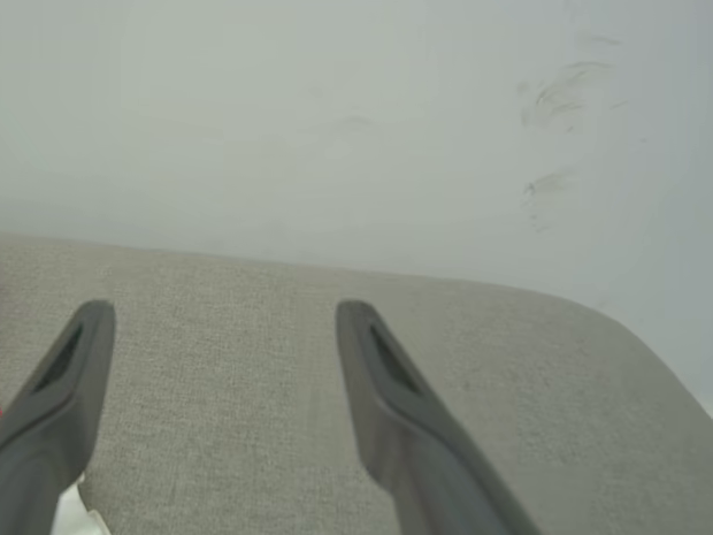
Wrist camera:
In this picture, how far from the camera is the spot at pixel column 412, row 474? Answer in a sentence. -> The depth at the spot at pixel column 412, row 474 is 0.079 metres.
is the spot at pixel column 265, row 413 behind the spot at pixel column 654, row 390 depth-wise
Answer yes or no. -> no
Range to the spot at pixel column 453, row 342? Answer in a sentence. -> The range from the camera to the spot at pixel column 453, row 342 is 0.402 metres.
